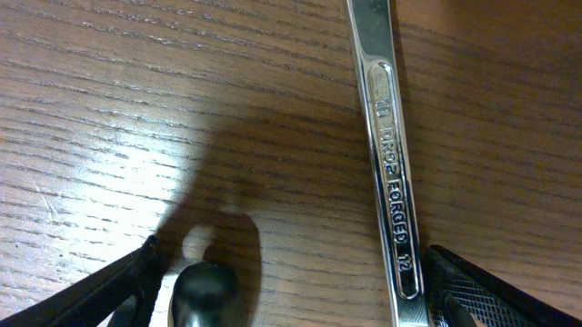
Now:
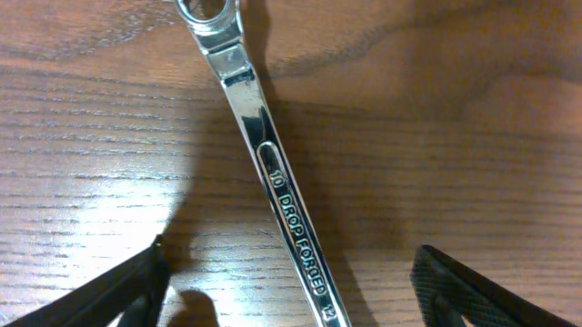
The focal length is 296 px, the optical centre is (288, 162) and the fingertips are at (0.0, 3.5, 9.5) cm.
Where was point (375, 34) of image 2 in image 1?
out of view
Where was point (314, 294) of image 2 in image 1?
[392, 241]
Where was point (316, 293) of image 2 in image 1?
[395, 240]
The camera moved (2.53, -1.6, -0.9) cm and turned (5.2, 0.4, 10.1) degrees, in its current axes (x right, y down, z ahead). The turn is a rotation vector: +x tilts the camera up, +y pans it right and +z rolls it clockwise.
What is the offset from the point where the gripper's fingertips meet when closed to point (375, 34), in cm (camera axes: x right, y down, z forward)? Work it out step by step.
Same point in image 1: out of view, so can't triangulate
Estimated depth: about 8.8 cm
Right of the camera = (x - centre x) * depth / focal length = (375 - 288) * 8.8 / 296 = 2.6 cm
Down from the camera = (y - centre y) * depth / focal length = (34 - 162) * 8.8 / 296 = -3.8 cm
Offset = (right, down, depth) - fingertips = (2.6, -3.8, 8.8) - (0.0, 3.5, 9.5) = (2.6, -7.3, -0.7) cm
Would the fingertips close on that exact spot? no
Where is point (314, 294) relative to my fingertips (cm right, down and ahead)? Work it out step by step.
Same point in image 1: (392, 241)
Lens distortion: small
With the camera's turn undone = (392, 241) rotated by (-5.2, -0.4, -10.1) degrees = (407, 250)
Shift in x = 407 - 314 = 93 px
Pixels from centre = 407 - 288 = 119 px
Depth = (focal length * move right - pixels from centre * move ahead) / shift = (296 * 2.53 - 119 * (-0.9)) / 93 = (748.88 - (-107.1)) / 93 = 855.98 / 93 = 9.2 cm
Right of the camera = (x - centre x) * depth / focal length = (314 - 288) * 9.2 / 296 = 0.8 cm
Down from the camera = (y - centre y) * depth / focal length = (294 - 162) * 9.2 / 296 = 4.1 cm
Offset = (right, down, depth) - fingertips = (0.8, 4.1, 9.2) - (0.0, 3.5, 9.5) = (0.8, 0.6, -0.3) cm
Would the fingertips close on that exact spot? yes
